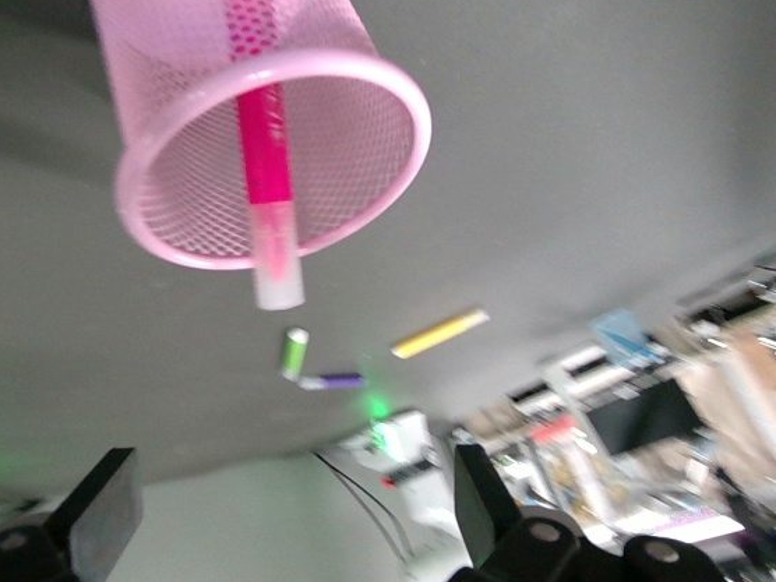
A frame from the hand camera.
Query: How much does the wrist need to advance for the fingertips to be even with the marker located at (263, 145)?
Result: 0.7cm
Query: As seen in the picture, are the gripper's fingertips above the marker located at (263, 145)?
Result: No
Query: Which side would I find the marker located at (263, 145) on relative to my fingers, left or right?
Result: Left
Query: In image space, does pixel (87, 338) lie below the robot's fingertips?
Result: No
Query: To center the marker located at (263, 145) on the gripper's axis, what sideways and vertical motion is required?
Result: Left by 1.1cm, up by 10.1cm
